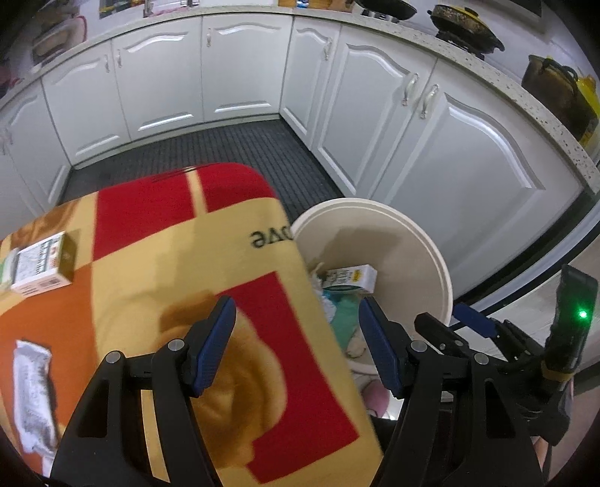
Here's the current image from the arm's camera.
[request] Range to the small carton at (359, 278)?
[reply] 429 millimeters.
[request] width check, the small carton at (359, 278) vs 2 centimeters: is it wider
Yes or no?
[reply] Yes.
